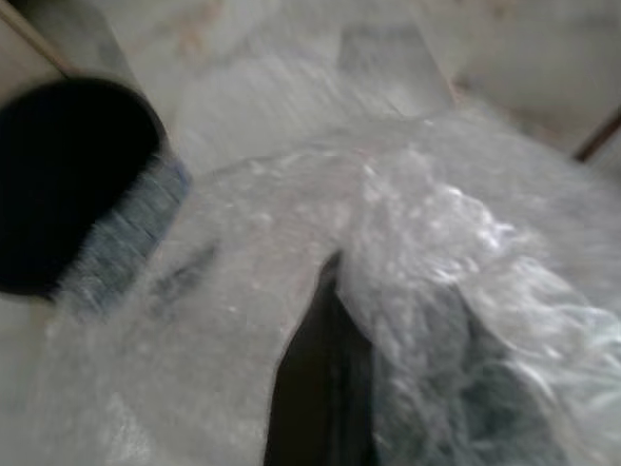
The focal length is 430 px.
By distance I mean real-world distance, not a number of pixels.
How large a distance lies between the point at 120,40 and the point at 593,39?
92.4 centimetres

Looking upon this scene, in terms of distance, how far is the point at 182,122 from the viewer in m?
0.818

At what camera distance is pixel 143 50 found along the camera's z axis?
2.859 feet

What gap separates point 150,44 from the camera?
34.35 inches

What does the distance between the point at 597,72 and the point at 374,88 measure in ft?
1.362

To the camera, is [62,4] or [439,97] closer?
[439,97]

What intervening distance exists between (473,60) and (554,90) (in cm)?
15.6

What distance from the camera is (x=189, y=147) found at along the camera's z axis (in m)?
0.800

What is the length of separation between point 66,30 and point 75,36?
2.8 cm

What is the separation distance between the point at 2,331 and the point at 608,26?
4.105 ft

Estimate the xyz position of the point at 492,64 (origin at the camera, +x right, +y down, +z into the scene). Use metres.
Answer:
(0.340, -0.313, 0.796)

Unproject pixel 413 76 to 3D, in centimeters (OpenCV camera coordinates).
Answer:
(19.2, -29.0, 79.5)

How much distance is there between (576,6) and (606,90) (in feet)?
0.575

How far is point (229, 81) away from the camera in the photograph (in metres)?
0.829

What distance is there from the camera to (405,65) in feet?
2.629

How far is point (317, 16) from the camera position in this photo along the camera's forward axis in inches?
33.29

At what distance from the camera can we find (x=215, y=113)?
2.672 feet

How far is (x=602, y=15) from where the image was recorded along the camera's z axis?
0.811 m

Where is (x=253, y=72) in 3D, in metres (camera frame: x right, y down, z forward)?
(-0.109, -0.308, 0.828)
